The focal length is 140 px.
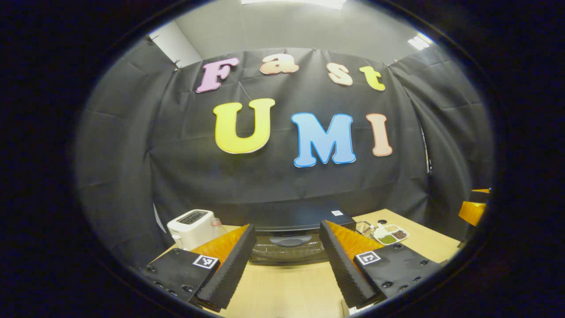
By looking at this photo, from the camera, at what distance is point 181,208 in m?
0.72

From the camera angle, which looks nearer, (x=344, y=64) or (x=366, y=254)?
(x=366, y=254)

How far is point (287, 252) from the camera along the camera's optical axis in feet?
1.17

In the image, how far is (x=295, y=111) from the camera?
781 millimetres

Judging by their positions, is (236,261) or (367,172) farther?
(367,172)

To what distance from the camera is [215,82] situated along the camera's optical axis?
75.6 cm

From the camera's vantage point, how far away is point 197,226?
418 mm

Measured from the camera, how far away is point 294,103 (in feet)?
2.56

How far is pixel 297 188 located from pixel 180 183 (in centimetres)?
72.8

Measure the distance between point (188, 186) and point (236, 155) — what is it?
15.36 inches

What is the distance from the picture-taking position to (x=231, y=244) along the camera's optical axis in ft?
0.32

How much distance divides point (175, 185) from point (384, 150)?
1434mm

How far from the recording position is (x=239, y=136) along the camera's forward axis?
0.77 metres

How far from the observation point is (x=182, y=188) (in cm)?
71.7

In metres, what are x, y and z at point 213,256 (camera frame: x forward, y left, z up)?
(0.072, 0.051, -0.079)

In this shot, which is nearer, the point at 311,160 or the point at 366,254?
the point at 366,254

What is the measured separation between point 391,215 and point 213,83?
1.50 metres

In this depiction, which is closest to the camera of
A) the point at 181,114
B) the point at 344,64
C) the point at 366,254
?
the point at 366,254

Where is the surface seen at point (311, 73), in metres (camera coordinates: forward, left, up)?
(0.783, -0.202, 0.702)

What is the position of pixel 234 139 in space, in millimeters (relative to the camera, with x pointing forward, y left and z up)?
(745, 268, 144)

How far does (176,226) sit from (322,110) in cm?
100.4

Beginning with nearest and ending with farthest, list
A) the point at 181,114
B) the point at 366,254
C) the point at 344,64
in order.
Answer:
the point at 366,254, the point at 181,114, the point at 344,64

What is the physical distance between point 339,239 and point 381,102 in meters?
1.21
